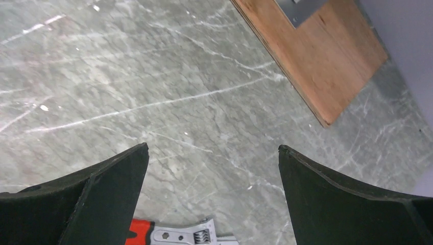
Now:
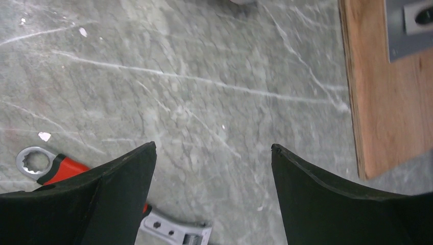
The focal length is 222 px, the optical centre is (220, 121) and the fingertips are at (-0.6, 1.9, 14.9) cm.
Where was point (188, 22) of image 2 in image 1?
[122, 67]
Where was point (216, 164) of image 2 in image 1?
[194, 165]
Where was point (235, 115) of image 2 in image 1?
[191, 120]
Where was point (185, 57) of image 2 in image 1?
[130, 93]
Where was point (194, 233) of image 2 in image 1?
[200, 229]
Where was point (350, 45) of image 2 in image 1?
[257, 29]
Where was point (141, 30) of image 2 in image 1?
[88, 88]
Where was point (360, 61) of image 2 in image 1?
[271, 37]
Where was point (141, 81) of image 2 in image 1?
[104, 125]
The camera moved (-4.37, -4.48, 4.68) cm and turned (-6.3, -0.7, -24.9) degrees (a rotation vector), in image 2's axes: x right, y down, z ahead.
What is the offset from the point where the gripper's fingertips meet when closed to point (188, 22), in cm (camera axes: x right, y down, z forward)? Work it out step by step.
Match in image 1: (122, 67)
Lens distortion: small
Without the rotation = (122, 67) rotated by (6.3, 0.7, 24.9) degrees = (159, 4)
Shift in x = 159 − 188 = -29 px
Pixels from centre = 159 − 220 = -61 px
Depth = (focal length × move right − pixels from centre × move ahead) ÷ shift = (222 × (-4.37) − (-61) × 4.68) ÷ (-29) = (-970.14 − (-285.48)) ÷ (-29) = -684.66 ÷ (-29) = 23.6 cm
Right of the camera = (x − centre x) × depth ÷ focal length = (188 − 220) × 23.6 ÷ 222 = -3.4 cm
Down from the camera = (y − centre y) × depth ÷ focal length = (22 − 121) × 23.6 ÷ 222 = -10.5 cm
Offset = (right, down, depth) − fingertips = (-3.4, -10.5, 23.6) − (-0.6, 1.9, 14.9) = (-2.8, -12.4, 8.7) cm
Between the fingers? no
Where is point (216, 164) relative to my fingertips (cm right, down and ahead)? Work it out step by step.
Match in image 1: (194, 165)
Lens distortion: small
Without the rotation = (194, 165) rotated by (6.3, 0.7, 24.9) degrees = (186, 127)
Shift in y = 127 − 164 = -37 px
Pixels from centre = 127 − 121 = 6 px
Depth = (focal length × move down − pixels from centre × move ahead) ÷ shift = (222 × (-4.48) − 6 × 4.68) ÷ (-37) = (-994.56 − 28.08) ÷ (-37) = -1022.64 ÷ (-37) = 27.6 cm
Right of the camera = (x − centre x) × depth ÷ focal length = (216 − 220) × 27.6 ÷ 222 = -0.5 cm
Down from the camera = (y − centre y) × depth ÷ focal length = (164 − 121) × 27.6 ÷ 222 = 5.3 cm
Offset = (right, down, depth) − fingertips = (-0.5, 5.3, 27.6) − (-0.6, 1.9, 14.9) = (0.1, 3.4, 12.7) cm
Between the fingers? no
